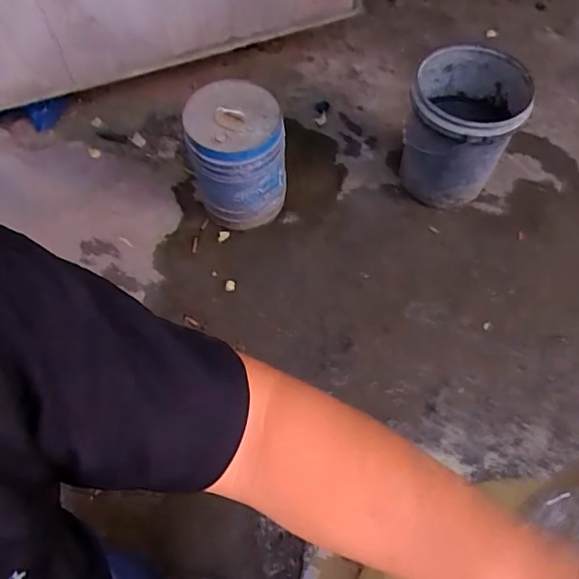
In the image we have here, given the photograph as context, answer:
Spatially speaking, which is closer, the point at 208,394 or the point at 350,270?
the point at 208,394

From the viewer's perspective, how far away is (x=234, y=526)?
4.165ft

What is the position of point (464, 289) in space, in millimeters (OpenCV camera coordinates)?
(532, -1, 1586)

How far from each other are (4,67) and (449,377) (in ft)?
5.037

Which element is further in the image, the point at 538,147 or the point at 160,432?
the point at 538,147

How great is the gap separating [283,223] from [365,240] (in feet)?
0.877

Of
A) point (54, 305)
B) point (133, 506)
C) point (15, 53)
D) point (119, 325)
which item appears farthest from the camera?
point (15, 53)

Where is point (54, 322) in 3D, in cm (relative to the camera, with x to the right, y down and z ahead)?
(-10.5, 1.5, 23.5)

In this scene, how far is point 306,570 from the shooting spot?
1218 mm

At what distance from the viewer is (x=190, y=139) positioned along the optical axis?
1332 millimetres

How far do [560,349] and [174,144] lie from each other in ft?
4.570

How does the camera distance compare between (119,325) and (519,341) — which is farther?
(519,341)

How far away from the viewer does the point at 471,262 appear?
1638 mm

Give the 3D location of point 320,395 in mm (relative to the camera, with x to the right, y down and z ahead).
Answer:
(20, 69, 340)

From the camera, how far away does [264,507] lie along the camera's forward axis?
0.331 m

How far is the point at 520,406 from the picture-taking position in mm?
1384

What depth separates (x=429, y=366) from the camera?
1.361 m

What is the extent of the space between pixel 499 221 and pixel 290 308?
0.769m

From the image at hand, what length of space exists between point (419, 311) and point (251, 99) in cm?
76.7

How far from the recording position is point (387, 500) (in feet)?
0.952

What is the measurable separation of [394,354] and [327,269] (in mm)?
356

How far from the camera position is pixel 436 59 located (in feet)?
5.060

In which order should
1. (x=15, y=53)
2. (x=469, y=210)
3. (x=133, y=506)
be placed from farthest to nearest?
(x=469, y=210), (x=15, y=53), (x=133, y=506)
